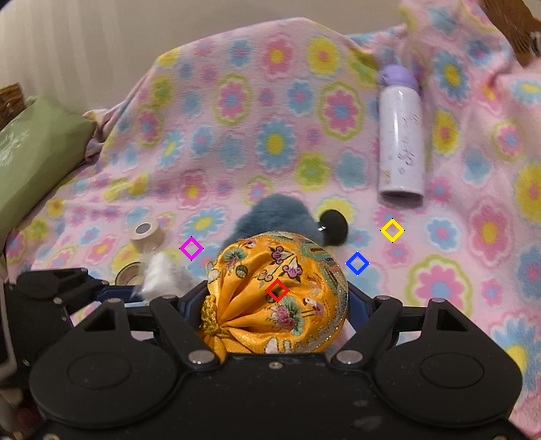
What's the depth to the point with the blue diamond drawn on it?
The point with the blue diamond drawn on it sits about 9.5 in away.

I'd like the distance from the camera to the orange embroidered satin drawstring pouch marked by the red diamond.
Its depth is about 4.2 in.

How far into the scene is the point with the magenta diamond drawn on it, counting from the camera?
Looks like 12.1 in.

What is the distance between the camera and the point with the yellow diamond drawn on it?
Close to 10.5 in.

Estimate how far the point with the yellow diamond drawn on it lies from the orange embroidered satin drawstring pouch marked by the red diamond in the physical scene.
They're about 8.2 in apart.

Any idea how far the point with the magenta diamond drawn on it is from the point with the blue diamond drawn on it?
Just about 7.9 in.

